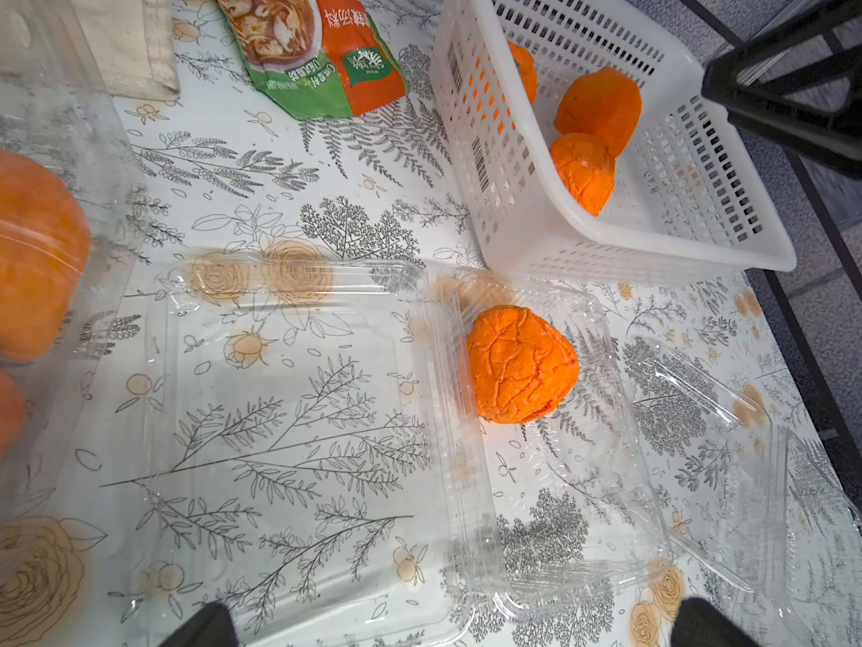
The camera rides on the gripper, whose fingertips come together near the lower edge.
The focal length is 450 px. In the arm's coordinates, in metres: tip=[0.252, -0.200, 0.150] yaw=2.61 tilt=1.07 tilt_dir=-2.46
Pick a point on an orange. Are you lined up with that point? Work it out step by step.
Orange: pixel (525, 366)
Spot straight below the gripper: (282, 623)
Offset right in the picture ~ 0.097 m
Offset up in the picture ~ 0.116 m
Picture right, in the arm's axes = (cos(yaw), sin(yaw)) = (cos(2.61), sin(2.61)) = (-0.862, 0.507)
Picture up, in the arm's axes = (-sin(yaw), cos(yaw)) = (-0.507, -0.862)
Move = offset right * picture right + offset up * picture up = 0.097 * (-0.862, 0.507) + 0.116 * (-0.507, -0.862) = (-0.142, -0.051) m
New position = tip + move = (0.252, -0.200) + (-0.142, -0.051) = (0.110, -0.251) m
Length of the move = sqrt((-0.142)**2 + (-0.051)**2) = 0.151 m
Lined up (within 0.02 m)? 0.151 >= 0.02, so no
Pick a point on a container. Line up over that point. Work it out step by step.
Container: pixel (314, 481)
Spot straight below the gripper: (282, 623)
Offset right in the picture ~ 0.005 m
Offset up in the picture ~ 0.058 m
Picture right, in the arm's axes = (cos(yaw), sin(yaw)) = (cos(2.61), sin(2.61)) = (-0.862, 0.507)
Picture up, in the arm's axes = (-sin(yaw), cos(yaw)) = (-0.507, -0.862)
Move = offset right * picture right + offset up * picture up = 0.005 * (-0.862, 0.507) + 0.058 * (-0.507, -0.862) = (-0.034, -0.047) m
New position = tip + move = (0.252, -0.200) + (-0.034, -0.047) = (0.218, -0.247) m
Length of the move = sqrt((-0.034)**2 + (-0.047)**2) = 0.058 m
Lined up before the move (within 0.02 m)? 0.058 >= 0.02, so no
